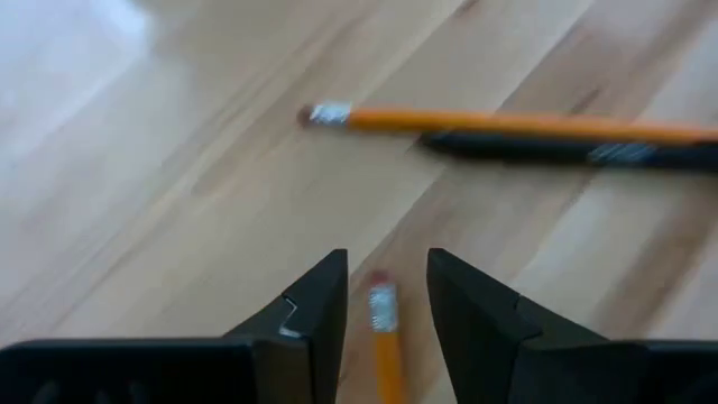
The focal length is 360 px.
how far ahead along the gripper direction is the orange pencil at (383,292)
0.6 in
